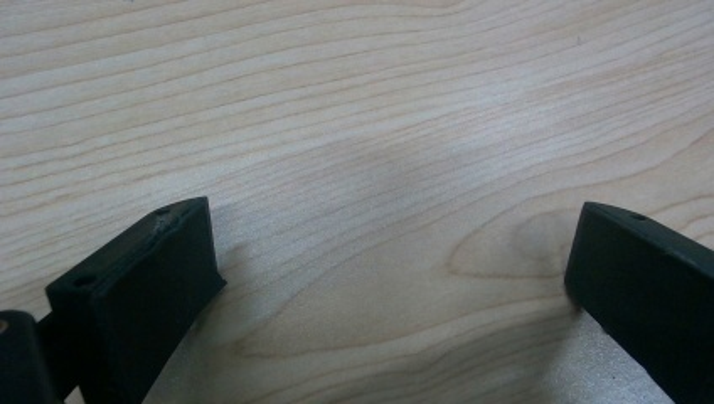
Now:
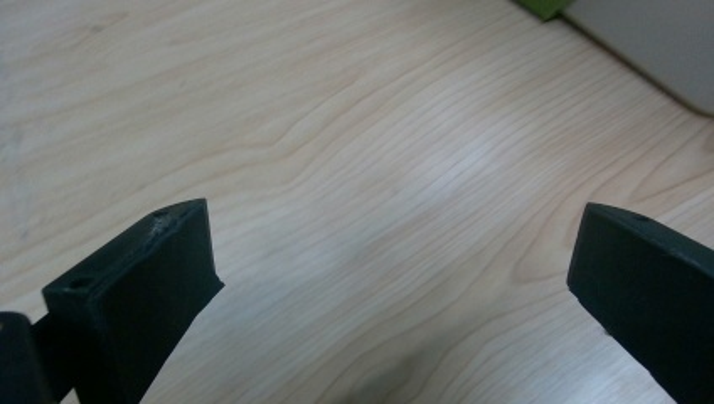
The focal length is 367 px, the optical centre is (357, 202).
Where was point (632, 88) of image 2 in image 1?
out of view
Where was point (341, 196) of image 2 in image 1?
[510, 32]
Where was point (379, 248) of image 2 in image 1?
[556, 94]
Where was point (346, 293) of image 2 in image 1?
[512, 131]
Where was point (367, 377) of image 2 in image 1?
[535, 224]
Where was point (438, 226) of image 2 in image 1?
[633, 87]
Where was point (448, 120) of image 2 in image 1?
out of view
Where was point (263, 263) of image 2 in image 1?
[410, 80]
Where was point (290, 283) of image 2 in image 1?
[443, 106]
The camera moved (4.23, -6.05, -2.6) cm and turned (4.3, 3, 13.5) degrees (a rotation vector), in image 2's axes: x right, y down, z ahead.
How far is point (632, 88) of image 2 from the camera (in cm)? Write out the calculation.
In image 1: out of view, so can't triangulate
Depth by eye ≈ 19.0 cm
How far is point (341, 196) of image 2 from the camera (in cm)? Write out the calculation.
In image 1: (510, 32)
Lens distortion: small
With the camera's turn undone = (510, 32) rotated by (-4.3, -3, -13.5) degrees = (445, 40)
Disparity in y = 40 - 196 = -156 px
Pixels from centre = 40 - 202 = -162 px
Depth = (focal length × move down - pixels from centre × move ahead) / disparity = (367 × (-6.05) - (-162) × (-2.6)) / (-156) = (-2220.35 - 421.2) / (-156) = -2641.55 / (-156) = 16.9 cm
